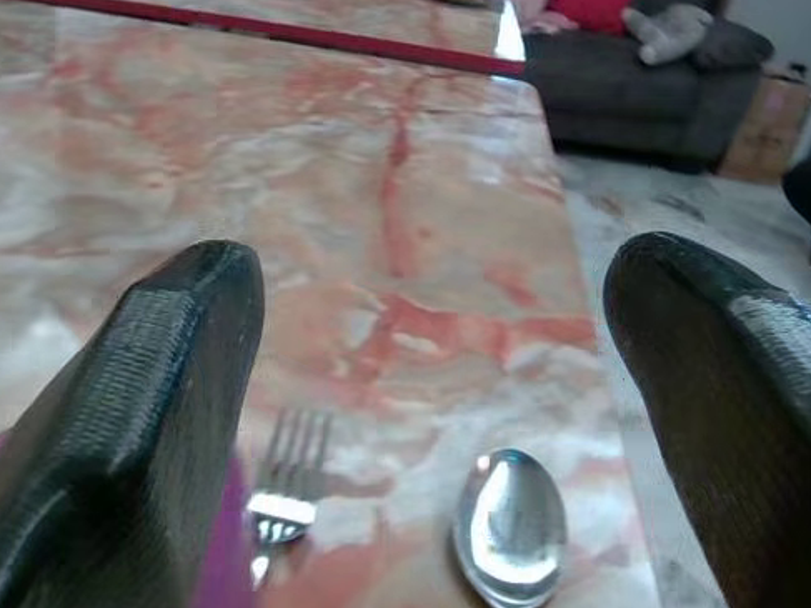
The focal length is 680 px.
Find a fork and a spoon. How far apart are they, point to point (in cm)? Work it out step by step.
Fork: at (288, 477), depth ≈ 26.5 cm
Spoon: at (513, 543), depth ≈ 24.0 cm
Gap across the image ≈ 8.4 cm
Depth gap = 26.5 - 24.0 = 2.5 cm
Distance = sqrt(gap across the image^2 + depth gap^2) = sqrt(8.4^2 + 2.5^2) = 8.8 cm
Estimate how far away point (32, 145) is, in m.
0.505
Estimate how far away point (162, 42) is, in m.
0.809
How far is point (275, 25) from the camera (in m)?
0.961
